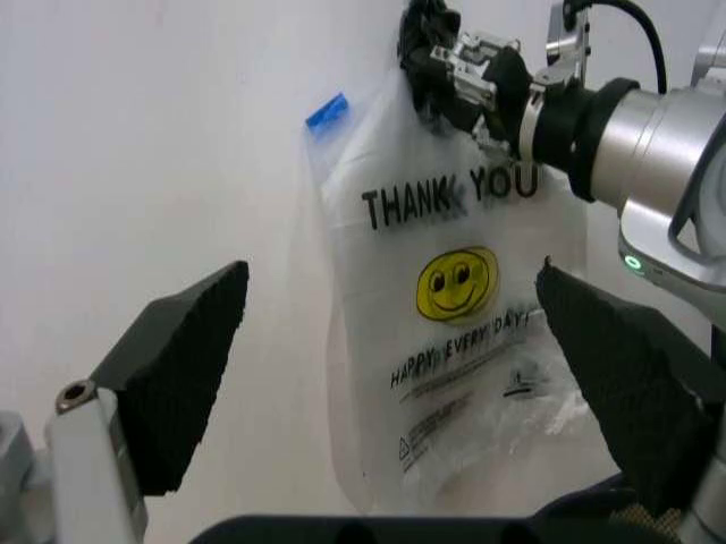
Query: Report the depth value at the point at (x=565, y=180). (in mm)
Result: That's 417 mm.
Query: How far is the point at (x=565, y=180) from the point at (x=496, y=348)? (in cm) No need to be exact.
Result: I get 17 cm.
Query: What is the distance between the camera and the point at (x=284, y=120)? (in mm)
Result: The point at (x=284, y=120) sits about 411 mm away.
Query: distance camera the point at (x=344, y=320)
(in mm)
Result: It's 367 mm away.
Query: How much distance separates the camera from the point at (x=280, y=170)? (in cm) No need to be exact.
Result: The camera is 42 cm from the point at (x=280, y=170).
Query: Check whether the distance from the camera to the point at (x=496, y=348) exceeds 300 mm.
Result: yes
